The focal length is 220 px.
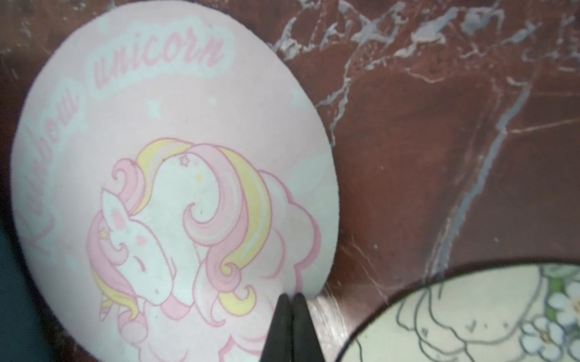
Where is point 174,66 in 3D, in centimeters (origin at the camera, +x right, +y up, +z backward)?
(-5.2, 4.8, -10.0)

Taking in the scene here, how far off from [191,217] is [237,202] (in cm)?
2.4

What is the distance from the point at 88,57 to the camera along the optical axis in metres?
0.11

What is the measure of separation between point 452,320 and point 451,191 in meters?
0.05

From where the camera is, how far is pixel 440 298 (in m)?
0.09

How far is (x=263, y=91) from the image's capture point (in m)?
0.10

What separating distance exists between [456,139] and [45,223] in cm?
20.6

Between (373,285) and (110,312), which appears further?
(110,312)

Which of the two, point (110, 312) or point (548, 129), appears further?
point (110, 312)

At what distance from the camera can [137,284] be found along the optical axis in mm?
115

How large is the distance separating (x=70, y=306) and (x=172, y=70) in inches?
5.37

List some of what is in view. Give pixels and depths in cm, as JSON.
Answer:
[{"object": "pink unicorn coaster", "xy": [171, 176], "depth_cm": 10.5}]

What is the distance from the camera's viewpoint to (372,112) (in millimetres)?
90

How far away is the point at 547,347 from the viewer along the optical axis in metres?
0.09

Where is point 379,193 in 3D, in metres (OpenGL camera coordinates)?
(0.038, -0.005, -0.093)

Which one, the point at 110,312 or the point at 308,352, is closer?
the point at 308,352

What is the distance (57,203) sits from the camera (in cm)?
11.9

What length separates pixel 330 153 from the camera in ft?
0.31
